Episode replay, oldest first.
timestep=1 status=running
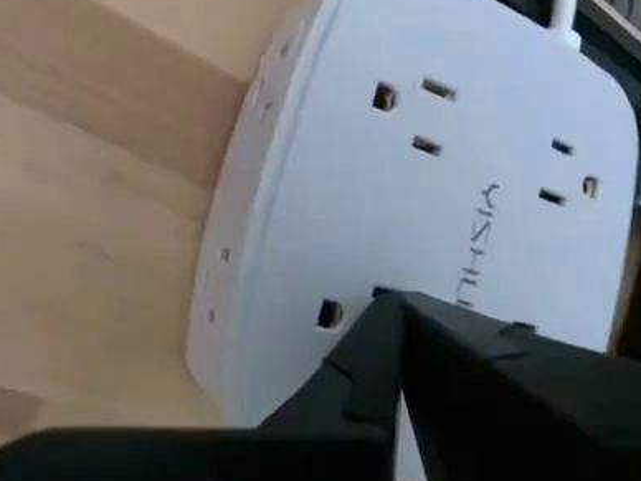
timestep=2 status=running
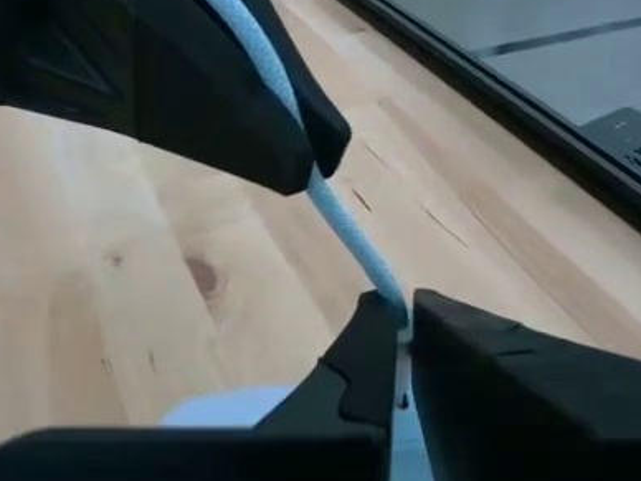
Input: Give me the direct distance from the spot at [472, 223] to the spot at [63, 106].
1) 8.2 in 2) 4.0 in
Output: 1) 8.2 in
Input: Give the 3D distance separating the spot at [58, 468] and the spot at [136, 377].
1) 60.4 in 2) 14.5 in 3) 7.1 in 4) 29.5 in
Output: 3) 7.1 in
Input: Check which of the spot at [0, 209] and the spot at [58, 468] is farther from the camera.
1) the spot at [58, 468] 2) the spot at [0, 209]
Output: 2) the spot at [0, 209]
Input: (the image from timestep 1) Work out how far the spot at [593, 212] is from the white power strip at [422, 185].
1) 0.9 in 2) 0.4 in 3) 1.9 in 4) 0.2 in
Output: 3) 1.9 in
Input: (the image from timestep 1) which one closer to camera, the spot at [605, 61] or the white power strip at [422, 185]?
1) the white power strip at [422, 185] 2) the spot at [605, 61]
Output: 1) the white power strip at [422, 185]
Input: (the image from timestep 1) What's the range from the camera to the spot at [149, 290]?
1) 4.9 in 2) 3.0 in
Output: 1) 4.9 in
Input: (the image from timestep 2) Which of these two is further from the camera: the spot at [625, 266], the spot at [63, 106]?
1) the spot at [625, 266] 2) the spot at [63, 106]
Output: 1) the spot at [625, 266]
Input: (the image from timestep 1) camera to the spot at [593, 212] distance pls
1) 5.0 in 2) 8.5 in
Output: 1) 5.0 in
